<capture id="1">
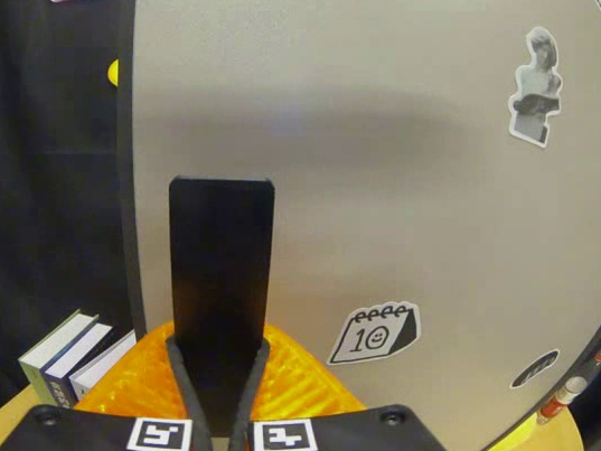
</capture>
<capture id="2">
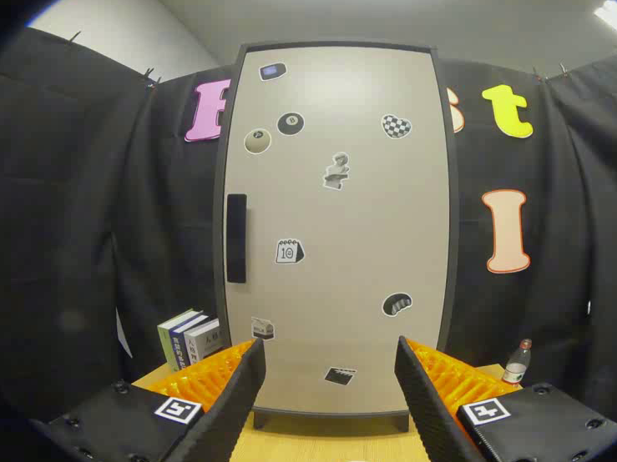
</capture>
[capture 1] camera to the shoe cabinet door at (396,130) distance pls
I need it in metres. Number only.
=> 0.143
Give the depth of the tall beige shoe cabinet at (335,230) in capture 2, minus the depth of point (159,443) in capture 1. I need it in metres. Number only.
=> 0.327
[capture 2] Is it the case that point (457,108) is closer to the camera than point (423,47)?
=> No.
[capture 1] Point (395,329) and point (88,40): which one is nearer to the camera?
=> point (395,329)
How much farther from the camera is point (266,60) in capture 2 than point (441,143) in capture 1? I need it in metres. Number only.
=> 0.247
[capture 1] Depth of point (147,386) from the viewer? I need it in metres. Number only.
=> 0.092
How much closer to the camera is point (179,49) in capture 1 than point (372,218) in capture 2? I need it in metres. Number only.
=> 0.262
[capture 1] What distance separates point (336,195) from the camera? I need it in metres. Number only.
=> 0.149
